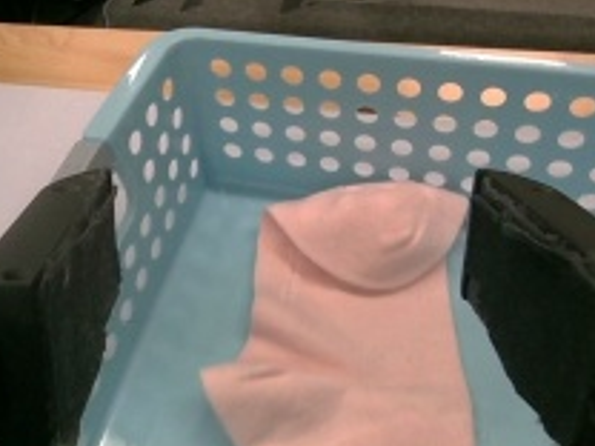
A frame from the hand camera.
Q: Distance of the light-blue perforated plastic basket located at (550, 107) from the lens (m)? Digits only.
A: 0.228
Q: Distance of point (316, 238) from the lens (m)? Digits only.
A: 0.253
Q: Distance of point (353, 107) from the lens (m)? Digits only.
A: 0.248
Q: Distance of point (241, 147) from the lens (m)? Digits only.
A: 0.281
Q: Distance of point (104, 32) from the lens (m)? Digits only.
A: 0.418
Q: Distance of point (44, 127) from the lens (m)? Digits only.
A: 0.334
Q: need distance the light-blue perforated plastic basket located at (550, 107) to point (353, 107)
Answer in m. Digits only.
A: 0.071
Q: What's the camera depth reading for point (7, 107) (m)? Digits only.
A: 0.346
